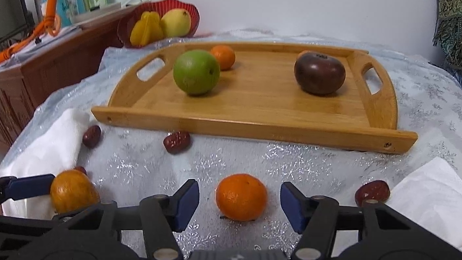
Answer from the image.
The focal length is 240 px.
Which way would a fan aimed from the small orange at (241, 197) at the dark purple fruit at (319, 74) push the air, right or left as seen by the camera? Answer: Right
If the dark purple fruit at (319, 74) tows the small orange at (241, 197) behind it, which way is the pair heading in the image, right or left? Answer: Right
If something struck the white napkin at (53, 153) on its right as seen in the photo, would the white napkin at (53, 153) move toward the edge or the middle of the frame? Answer: The edge
If this scene were split into depth-ordered layers for compositing, would the layer for the dark purple fruit at (319, 74) sit below the layer for the small orange at (241, 197)? Answer: Yes
Compared with the spot now at the image centre, does the white napkin at (53, 153) slip out of the picture later or earlier when the camera turns right? Answer: Earlier
